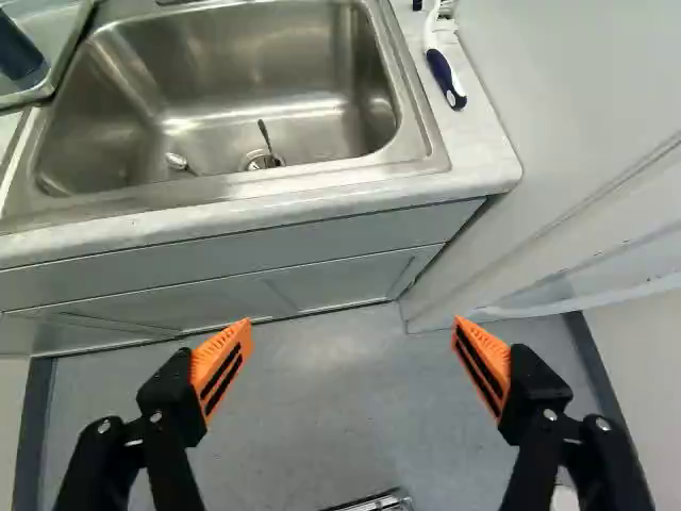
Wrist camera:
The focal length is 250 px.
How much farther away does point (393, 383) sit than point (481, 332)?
approx. 929mm
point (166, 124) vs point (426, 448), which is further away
point (426, 448)
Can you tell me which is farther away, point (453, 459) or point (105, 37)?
point (453, 459)
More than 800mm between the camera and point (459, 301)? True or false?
false
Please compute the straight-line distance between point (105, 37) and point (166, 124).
approx. 177mm
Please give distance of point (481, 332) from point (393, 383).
approx. 1043mm
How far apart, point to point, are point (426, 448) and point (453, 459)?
approx. 113mm
